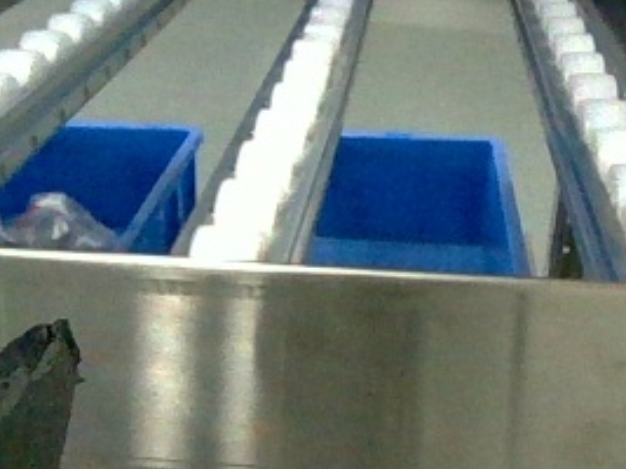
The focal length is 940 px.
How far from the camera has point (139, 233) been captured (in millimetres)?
1111

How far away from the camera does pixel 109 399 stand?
266 mm

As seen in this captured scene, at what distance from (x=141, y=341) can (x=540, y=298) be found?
10.5 centimetres

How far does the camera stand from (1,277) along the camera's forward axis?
0.828 feet

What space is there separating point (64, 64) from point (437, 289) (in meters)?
0.343

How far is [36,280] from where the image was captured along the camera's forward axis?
0.826 feet

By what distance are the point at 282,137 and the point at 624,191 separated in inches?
5.50

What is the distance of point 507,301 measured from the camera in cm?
23.6

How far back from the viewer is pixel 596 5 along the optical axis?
63.9 cm

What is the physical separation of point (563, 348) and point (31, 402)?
0.173 meters

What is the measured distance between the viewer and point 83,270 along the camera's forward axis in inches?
9.83

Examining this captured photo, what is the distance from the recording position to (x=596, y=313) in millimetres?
233

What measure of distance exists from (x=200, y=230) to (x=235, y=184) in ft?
0.128

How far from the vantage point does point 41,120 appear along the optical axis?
47.5 cm

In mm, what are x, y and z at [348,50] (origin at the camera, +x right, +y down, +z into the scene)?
(20, -105, 531)

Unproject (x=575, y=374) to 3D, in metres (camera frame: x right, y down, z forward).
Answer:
(0.067, 0.035, 0.242)

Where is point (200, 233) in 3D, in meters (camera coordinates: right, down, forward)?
(-0.037, -0.001, 0.311)

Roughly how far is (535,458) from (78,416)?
125 mm
